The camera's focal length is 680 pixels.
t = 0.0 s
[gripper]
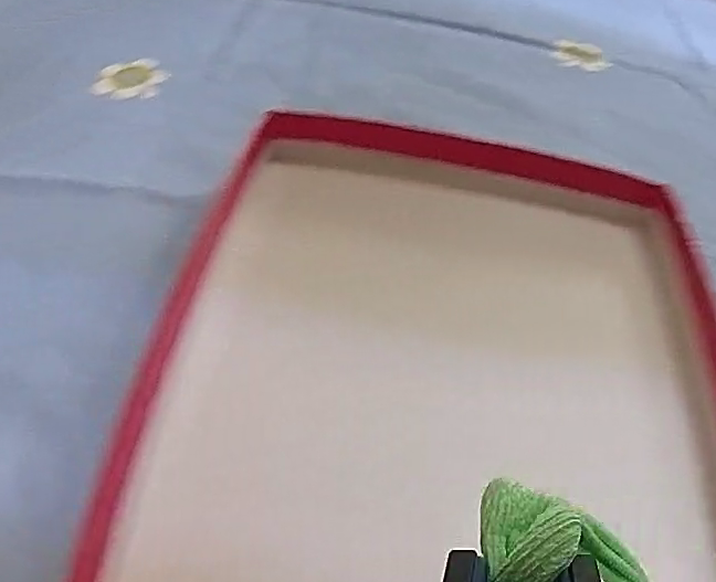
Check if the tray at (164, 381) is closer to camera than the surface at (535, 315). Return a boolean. true
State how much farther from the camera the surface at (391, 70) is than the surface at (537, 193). 8.2 cm
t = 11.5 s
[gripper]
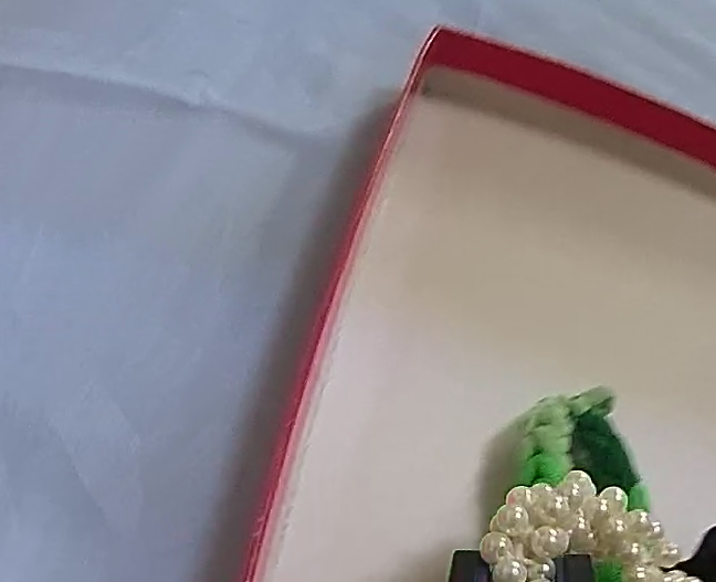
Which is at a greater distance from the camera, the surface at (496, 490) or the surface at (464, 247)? the surface at (464, 247)
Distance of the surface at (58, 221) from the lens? 18.3 cm
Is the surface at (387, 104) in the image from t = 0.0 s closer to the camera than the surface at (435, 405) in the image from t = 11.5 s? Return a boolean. false
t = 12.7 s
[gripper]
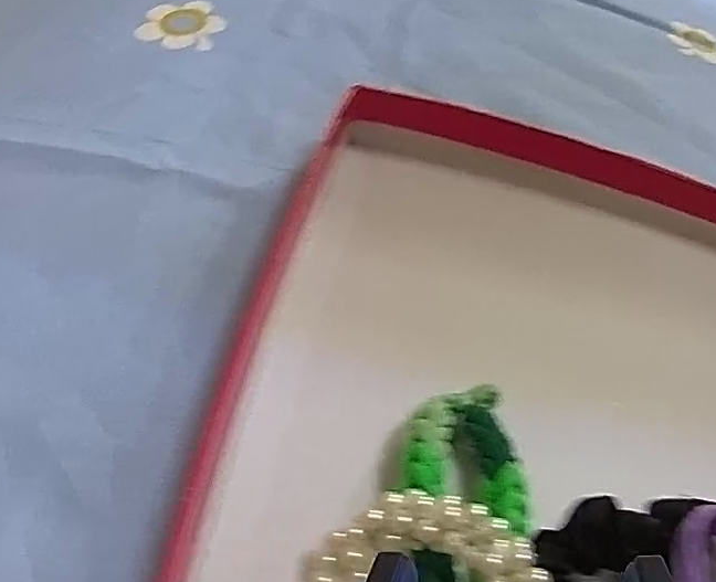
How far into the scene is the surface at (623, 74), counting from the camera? 35.0 cm
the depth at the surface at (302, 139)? 28.0 cm
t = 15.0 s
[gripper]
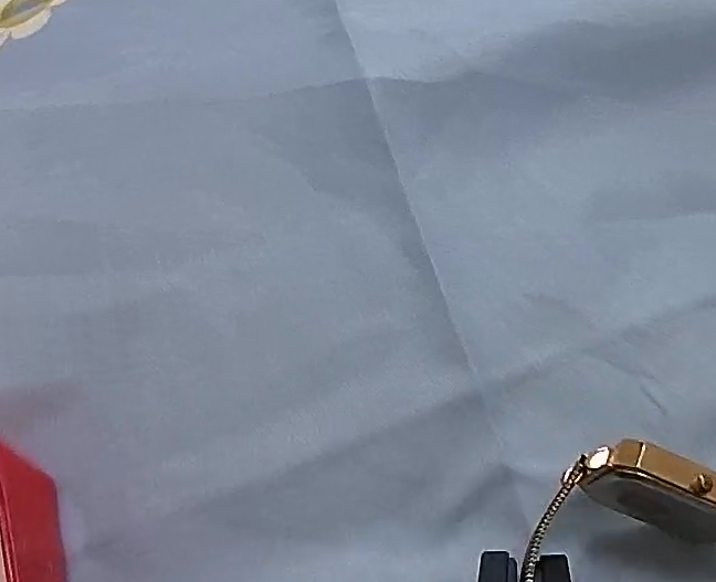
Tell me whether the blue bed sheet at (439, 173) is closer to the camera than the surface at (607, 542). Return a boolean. false
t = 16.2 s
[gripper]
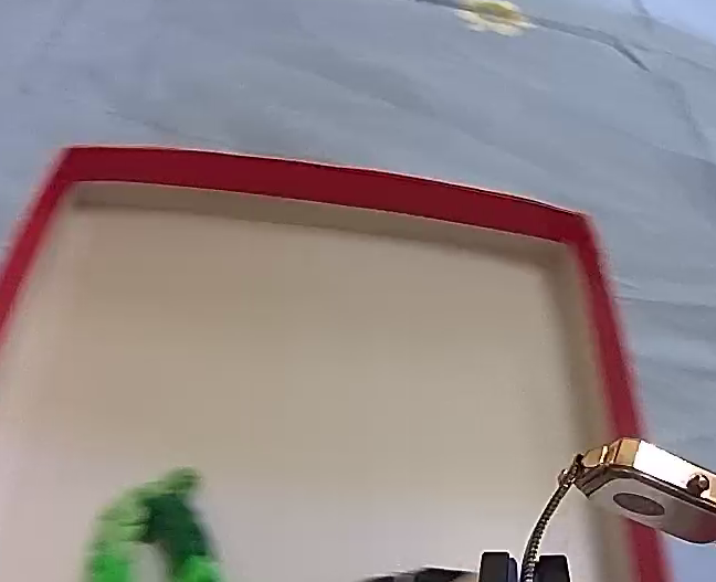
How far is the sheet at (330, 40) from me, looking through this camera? 35.0 cm
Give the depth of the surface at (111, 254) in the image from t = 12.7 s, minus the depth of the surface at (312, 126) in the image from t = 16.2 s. -7.3 cm
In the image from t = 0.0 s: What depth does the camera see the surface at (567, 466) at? 22.7 cm
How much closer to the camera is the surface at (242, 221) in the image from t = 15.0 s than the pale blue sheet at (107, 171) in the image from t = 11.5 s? 2.8 cm
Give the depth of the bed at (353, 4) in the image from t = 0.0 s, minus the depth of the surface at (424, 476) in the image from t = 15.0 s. 35.5 cm
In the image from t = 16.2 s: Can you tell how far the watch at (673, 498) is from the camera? 10.9 cm
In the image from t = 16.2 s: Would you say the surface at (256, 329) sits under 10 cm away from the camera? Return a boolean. false
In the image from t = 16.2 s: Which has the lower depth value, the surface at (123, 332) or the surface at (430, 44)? the surface at (123, 332)
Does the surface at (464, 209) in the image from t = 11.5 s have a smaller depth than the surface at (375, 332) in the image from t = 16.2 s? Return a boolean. true
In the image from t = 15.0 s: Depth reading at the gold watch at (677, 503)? 10.9 cm
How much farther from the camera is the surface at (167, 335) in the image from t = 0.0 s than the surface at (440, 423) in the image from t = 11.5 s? 6.5 cm
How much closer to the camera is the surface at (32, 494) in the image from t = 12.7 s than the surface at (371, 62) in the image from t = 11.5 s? 7.0 cm
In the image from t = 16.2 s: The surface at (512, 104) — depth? 33.9 cm
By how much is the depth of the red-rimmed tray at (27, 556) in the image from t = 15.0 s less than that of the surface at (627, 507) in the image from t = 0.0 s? 10.4 cm
